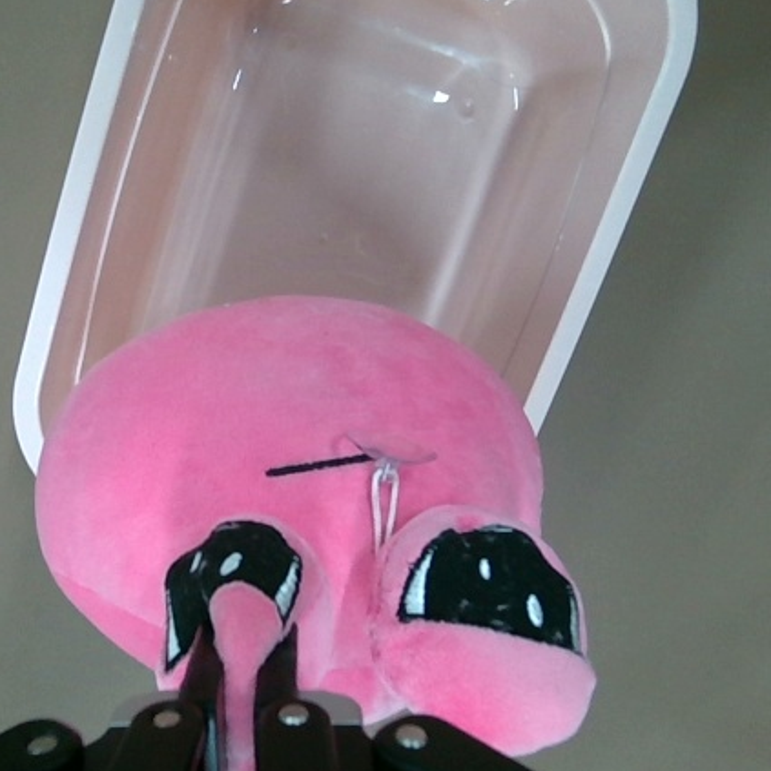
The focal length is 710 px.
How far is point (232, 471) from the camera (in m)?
0.199
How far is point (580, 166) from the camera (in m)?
0.354
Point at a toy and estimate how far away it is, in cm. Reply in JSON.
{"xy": [308, 454], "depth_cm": 20.0}
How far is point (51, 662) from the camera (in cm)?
50.3
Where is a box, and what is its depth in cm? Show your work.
Pixel: (71, 310)
Edge pixels: (57, 215), (627, 215)
Size in the image = 627 - 57 = 570 px
True size ≈ 25.1 cm
Depth = focal length × true size / size in the image = 710 × 25.1 / 570 = 31.3 cm
